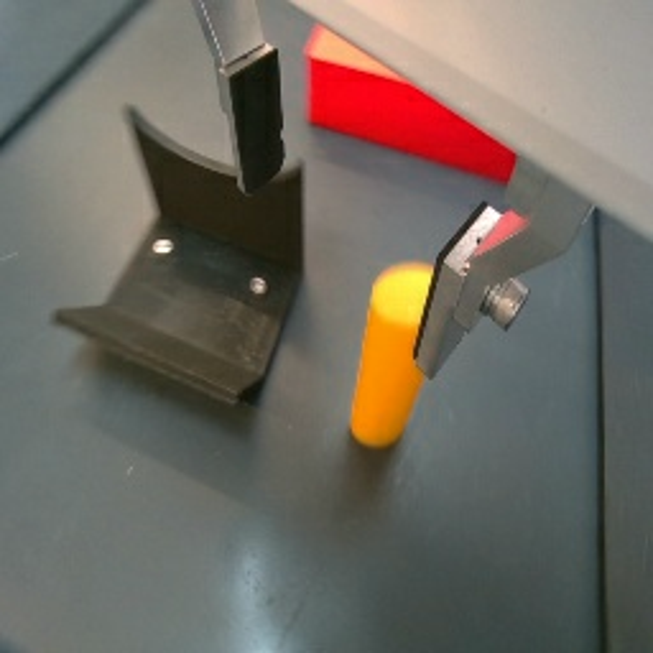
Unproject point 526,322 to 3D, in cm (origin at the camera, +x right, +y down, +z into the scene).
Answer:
(14.8, -0.2, 28.2)

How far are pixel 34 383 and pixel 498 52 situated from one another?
28.9 centimetres

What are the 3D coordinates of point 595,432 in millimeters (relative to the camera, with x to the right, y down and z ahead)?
(175, 50, 249)

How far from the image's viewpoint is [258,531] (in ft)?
0.720

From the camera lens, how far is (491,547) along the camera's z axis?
0.219 meters

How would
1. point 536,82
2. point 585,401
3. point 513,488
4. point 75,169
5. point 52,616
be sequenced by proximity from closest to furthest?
point 536,82
point 52,616
point 513,488
point 585,401
point 75,169

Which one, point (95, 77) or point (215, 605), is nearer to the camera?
point (215, 605)

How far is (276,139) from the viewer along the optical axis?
6.75 inches

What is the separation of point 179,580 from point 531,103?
0.221m

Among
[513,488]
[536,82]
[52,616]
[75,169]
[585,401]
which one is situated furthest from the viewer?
[75,169]

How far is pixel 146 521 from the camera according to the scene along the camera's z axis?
0.721 feet

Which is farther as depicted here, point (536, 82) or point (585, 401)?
point (585, 401)

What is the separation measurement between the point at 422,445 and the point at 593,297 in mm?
165

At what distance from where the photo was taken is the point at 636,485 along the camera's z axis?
21.6 centimetres

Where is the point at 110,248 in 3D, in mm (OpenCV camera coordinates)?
(-158, -44, 300)

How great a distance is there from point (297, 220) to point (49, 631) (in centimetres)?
21.4

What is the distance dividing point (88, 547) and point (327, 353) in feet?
0.528

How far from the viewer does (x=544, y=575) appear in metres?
0.213

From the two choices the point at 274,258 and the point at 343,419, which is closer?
the point at 343,419

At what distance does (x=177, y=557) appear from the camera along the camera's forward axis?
21.3 centimetres

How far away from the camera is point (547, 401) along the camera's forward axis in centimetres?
25.6

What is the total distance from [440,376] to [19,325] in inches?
11.26

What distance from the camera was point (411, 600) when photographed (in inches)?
8.16
